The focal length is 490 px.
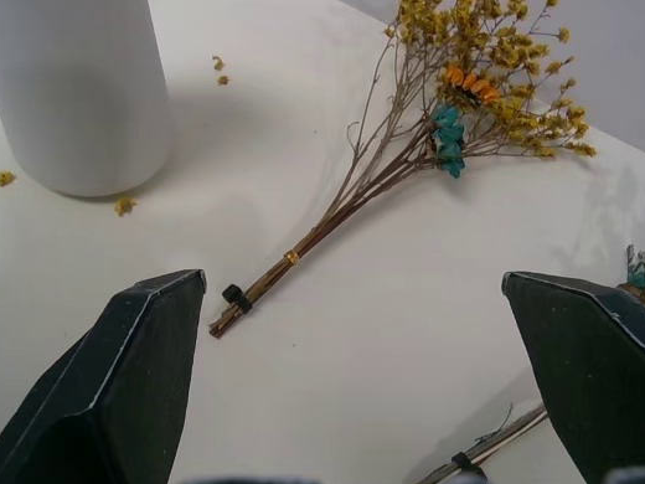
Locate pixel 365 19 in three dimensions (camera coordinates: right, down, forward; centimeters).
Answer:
(3.5, -17.9, 39.1)

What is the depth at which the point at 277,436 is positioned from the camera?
20.7 cm

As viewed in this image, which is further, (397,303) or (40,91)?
(397,303)

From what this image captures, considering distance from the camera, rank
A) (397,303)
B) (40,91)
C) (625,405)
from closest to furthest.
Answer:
(625,405) → (40,91) → (397,303)

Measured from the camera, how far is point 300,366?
22.7 cm

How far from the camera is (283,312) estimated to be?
0.784ft

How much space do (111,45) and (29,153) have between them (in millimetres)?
71

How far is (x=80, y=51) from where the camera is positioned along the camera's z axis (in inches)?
7.22

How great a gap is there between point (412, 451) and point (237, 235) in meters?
0.134

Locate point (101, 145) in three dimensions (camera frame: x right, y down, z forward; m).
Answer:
(-0.102, -0.044, 0.223)

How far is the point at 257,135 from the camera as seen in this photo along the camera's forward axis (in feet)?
0.973

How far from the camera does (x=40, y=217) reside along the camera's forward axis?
0.233 metres

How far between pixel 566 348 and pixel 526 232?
242 millimetres

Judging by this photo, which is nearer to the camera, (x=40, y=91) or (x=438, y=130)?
(x=40, y=91)

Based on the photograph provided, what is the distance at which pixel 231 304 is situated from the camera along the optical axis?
23.2 cm

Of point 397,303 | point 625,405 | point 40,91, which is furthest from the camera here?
point 397,303

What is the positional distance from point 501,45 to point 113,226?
25.8 cm

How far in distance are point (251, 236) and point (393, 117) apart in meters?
0.140

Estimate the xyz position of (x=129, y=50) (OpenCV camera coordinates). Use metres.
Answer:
(-0.080, -0.080, 0.201)

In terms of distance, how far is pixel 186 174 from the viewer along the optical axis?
0.269 metres

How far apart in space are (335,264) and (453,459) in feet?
0.354

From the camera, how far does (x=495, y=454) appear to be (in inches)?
8.91
